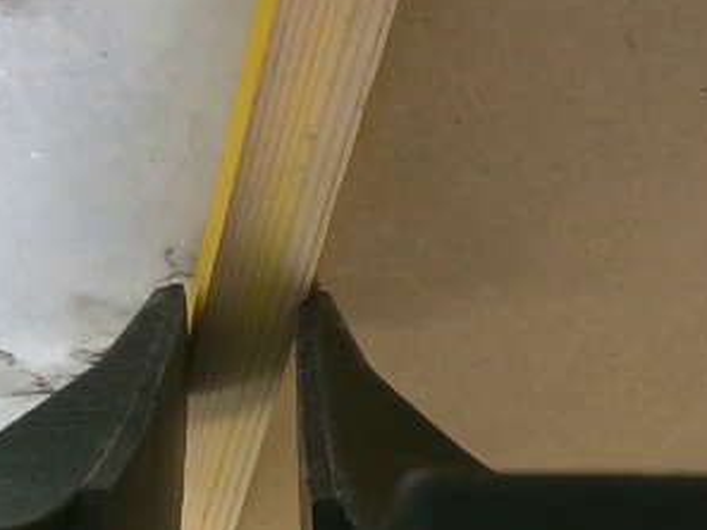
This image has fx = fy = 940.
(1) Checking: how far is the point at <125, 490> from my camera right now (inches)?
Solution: 3.2 inches
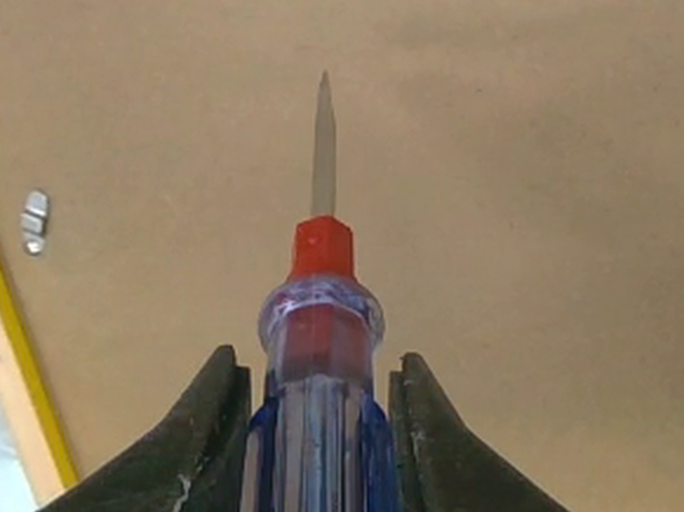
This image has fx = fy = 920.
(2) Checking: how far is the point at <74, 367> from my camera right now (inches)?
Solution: 12.7 inches
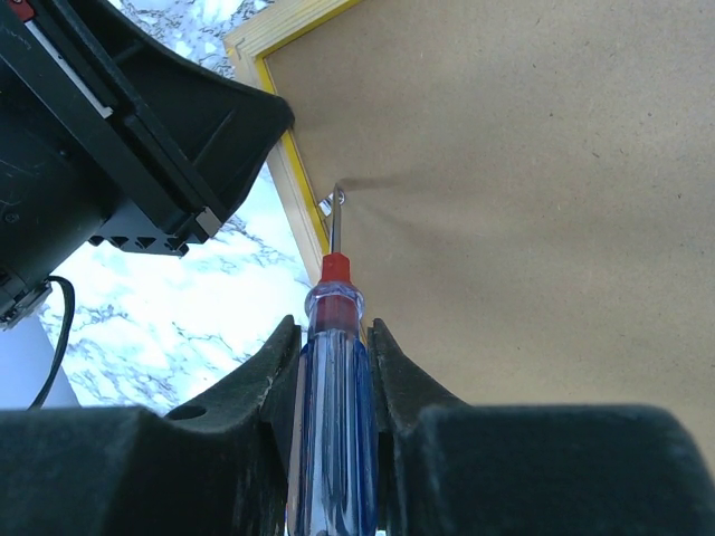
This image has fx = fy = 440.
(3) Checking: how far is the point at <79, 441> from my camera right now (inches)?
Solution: 1.3 inches
